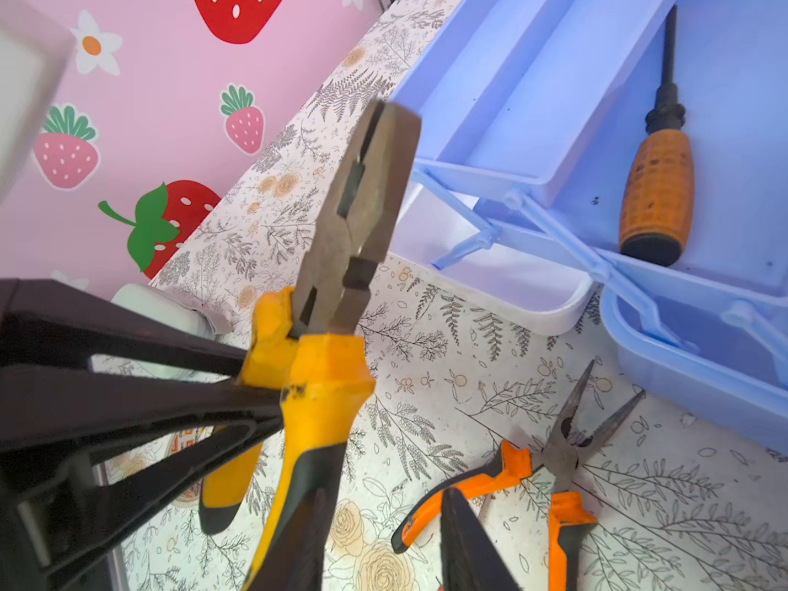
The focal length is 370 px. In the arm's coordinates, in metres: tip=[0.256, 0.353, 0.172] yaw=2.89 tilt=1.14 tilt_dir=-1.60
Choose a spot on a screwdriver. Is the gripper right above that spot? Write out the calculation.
Screwdriver: pixel (657, 196)
Going straight down, the gripper lands at: (497, 549)
Gap right in the picture ~ 0.108 m
Gap up in the picture ~ 0.109 m
Picture right, in the arm's axes = (cos(yaw), sin(yaw)) = (cos(2.89), sin(2.89)) = (-0.969, 0.249)
Picture up, in the arm's axes = (-sin(yaw), cos(yaw)) = (-0.249, -0.969)
Move = gap right * picture right + gap up * picture up = 0.108 * (-0.969, 0.249) + 0.109 * (-0.249, -0.969) = (-0.132, -0.079) m
Goal = tip + move = (0.256, 0.353) + (-0.132, -0.079) = (0.124, 0.274) m
Length of the move = sqrt((-0.132)**2 + (-0.079)**2) = 0.154 m
Lined up (within 0.02 m)? 0.154 >= 0.02, so no
